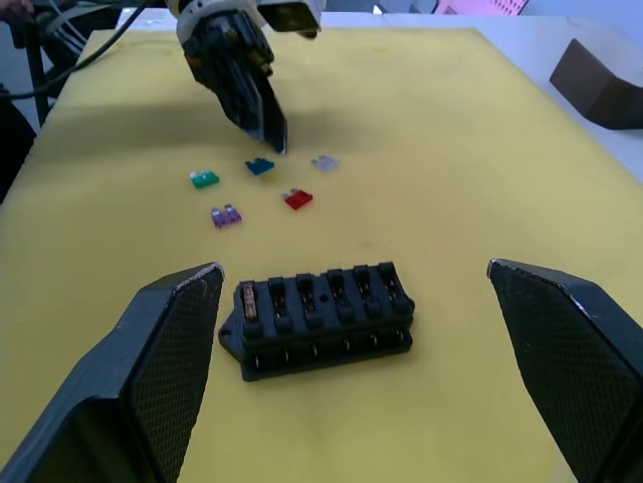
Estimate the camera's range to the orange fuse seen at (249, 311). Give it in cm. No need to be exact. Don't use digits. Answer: Twenty centimetres.
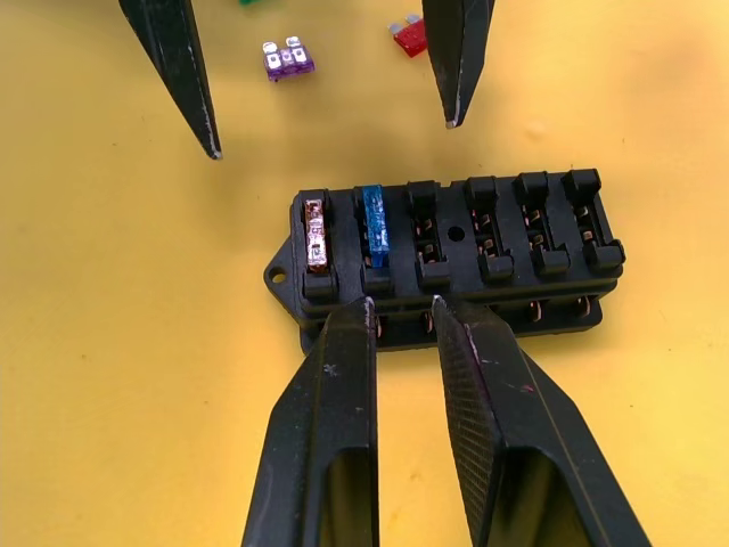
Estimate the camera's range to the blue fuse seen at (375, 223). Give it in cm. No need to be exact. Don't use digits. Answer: Thirteen centimetres.
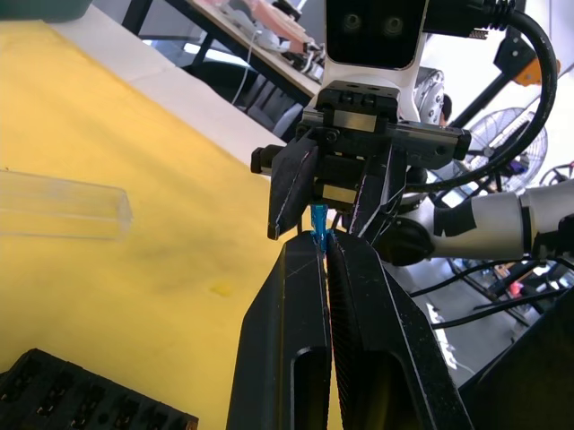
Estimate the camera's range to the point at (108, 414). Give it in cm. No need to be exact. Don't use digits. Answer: Sixteen centimetres.
